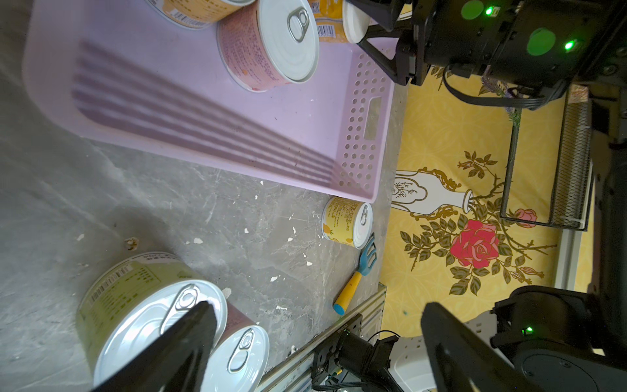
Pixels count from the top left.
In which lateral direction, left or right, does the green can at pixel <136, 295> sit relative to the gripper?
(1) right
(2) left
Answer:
2
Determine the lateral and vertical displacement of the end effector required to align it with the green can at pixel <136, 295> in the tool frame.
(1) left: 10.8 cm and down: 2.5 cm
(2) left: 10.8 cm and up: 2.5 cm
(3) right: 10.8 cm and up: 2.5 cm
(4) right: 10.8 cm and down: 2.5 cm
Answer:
1
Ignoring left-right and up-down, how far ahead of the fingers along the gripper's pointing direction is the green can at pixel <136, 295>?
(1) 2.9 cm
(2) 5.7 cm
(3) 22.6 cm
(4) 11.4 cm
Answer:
1
